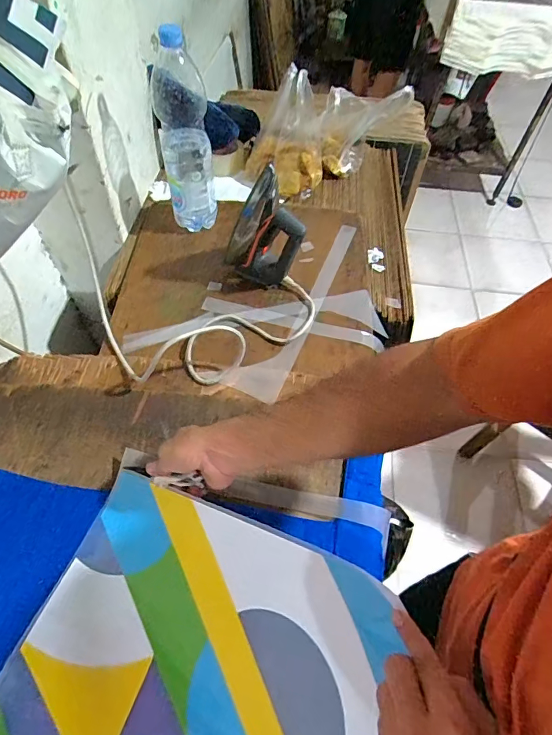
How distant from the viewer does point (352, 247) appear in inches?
33.23

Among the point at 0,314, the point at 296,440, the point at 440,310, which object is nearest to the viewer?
the point at 296,440

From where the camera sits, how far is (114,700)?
0.457 m

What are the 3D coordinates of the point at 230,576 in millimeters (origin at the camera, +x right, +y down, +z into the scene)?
(-49, 222, 473)

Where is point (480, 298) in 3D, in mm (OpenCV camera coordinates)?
(896, -306, 1897)

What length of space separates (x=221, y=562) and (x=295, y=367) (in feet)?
1.026

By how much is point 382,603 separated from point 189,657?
224 millimetres

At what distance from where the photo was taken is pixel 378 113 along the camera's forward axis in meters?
0.923

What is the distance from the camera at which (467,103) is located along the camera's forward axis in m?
2.294

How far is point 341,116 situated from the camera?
922 mm

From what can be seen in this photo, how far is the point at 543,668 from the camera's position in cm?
28.6

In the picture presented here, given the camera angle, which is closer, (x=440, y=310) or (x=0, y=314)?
(x=0, y=314)

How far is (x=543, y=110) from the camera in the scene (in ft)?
7.391

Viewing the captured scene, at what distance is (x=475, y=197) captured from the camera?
2.303 metres

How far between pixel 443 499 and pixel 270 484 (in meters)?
1.077

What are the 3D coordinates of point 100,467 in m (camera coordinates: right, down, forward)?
(-0.237, 0.135, 0.591)

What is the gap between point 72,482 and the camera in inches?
22.97

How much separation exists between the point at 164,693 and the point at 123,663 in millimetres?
54

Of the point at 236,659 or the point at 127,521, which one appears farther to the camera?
the point at 127,521

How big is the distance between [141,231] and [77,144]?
205 millimetres

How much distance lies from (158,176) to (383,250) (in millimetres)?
549

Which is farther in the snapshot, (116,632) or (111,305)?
(111,305)

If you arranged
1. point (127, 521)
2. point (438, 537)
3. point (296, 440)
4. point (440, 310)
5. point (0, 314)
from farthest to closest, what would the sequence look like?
point (440, 310)
point (438, 537)
point (0, 314)
point (127, 521)
point (296, 440)
